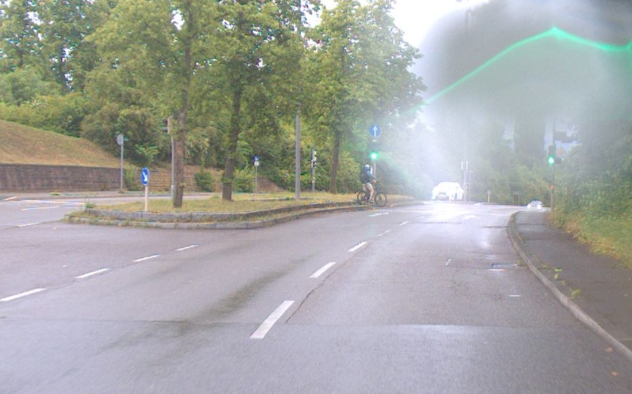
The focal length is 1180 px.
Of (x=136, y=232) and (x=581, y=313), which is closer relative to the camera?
(x=581, y=313)

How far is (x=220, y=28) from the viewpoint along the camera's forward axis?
1360 inches

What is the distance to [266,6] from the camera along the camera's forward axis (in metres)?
33.0

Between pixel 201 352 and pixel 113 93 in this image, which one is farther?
pixel 113 93

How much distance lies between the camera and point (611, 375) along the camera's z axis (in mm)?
8991

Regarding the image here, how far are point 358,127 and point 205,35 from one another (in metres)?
27.6

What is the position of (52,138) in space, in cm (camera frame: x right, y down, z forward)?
(-1464, -310, 6686)

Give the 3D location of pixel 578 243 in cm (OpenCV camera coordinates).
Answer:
(530, 89, 2362)

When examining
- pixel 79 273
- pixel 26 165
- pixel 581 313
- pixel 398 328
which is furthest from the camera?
pixel 26 165

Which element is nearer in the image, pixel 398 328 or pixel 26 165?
pixel 398 328

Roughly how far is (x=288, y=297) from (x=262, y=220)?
17020mm

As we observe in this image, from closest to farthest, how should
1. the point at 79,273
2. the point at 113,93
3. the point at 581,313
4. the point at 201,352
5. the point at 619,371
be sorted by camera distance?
the point at 619,371, the point at 201,352, the point at 581,313, the point at 79,273, the point at 113,93

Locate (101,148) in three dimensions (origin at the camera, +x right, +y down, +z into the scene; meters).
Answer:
(-12.67, -2.78, 71.02)

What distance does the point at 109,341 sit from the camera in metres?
10.8

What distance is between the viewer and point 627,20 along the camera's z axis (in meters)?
24.6

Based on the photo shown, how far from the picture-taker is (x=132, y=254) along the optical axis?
20.7 meters

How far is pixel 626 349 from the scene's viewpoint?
33.5ft

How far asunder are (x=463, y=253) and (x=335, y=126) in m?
35.2

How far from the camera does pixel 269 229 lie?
30.9 metres

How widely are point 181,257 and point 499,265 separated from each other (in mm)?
5400

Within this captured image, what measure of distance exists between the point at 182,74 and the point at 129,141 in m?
39.7

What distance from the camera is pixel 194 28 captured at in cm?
3304

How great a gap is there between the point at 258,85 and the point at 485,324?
87.1 ft
